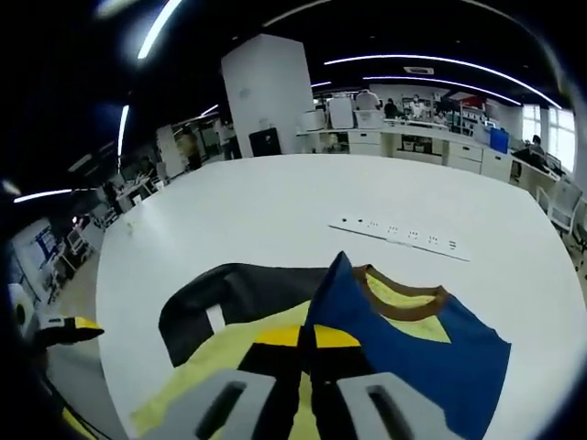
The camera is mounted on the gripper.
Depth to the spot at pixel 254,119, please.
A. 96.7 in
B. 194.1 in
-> A. 96.7 in
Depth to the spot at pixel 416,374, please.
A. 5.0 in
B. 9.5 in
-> A. 5.0 in
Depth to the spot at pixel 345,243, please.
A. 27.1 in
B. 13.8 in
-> B. 13.8 in
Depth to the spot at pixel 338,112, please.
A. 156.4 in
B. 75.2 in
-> B. 75.2 in
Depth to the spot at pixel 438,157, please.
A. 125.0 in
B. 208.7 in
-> A. 125.0 in
